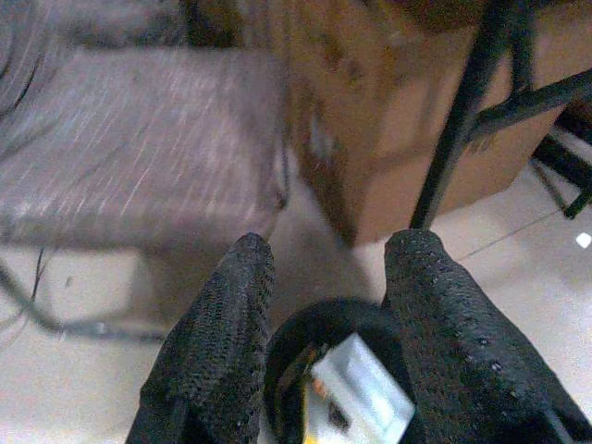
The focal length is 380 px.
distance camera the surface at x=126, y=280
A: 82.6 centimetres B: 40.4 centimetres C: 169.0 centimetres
A

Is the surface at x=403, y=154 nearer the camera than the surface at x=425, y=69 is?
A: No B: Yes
A

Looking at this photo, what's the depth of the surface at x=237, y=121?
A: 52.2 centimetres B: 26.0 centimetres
A

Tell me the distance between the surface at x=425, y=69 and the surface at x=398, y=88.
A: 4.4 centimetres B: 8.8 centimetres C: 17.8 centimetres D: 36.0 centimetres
A

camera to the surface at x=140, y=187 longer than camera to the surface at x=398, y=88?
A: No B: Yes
A

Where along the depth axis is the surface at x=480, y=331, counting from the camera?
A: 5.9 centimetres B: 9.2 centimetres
A

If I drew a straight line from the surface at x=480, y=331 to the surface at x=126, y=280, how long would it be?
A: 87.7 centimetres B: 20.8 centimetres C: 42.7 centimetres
A

